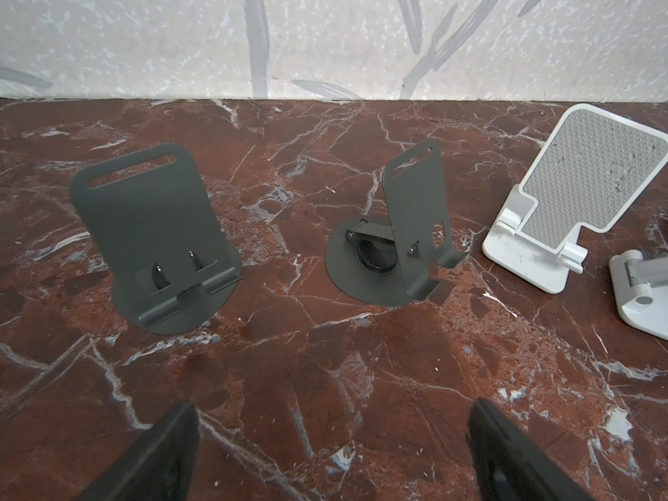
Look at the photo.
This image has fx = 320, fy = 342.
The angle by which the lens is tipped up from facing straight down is 38°.
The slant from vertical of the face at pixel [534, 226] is 18°.
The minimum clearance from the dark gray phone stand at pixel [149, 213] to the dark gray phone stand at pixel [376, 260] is 2.6 in.
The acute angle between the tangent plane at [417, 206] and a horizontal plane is 59°.
